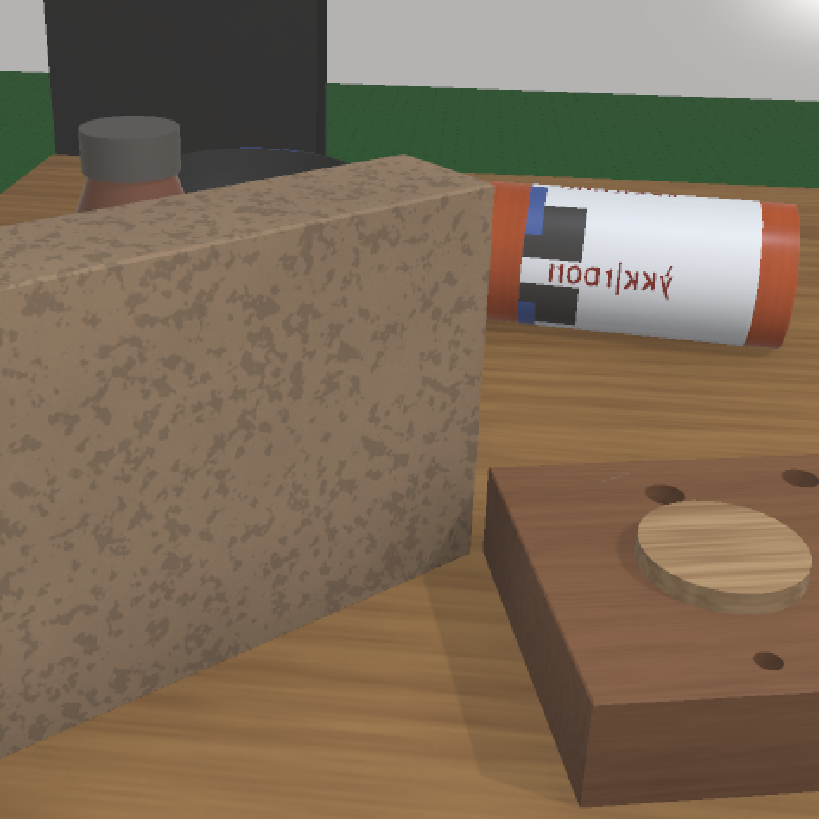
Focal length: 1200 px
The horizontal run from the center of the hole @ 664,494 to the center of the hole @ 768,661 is 7.6 cm.
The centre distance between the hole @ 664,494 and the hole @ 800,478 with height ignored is 4.5 cm.
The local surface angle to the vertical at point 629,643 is 90 degrees.
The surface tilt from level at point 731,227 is 34 degrees.
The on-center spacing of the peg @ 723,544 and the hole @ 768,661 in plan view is 4.0 cm.
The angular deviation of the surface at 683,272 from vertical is 16 degrees.
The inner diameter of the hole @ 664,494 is 1.1 cm.
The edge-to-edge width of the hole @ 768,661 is 0.7 cm.
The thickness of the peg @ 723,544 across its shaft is 4.4 cm.
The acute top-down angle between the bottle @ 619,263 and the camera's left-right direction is 10 degrees.
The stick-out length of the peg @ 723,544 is 0.6 cm.
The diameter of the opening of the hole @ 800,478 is 1.1 cm.
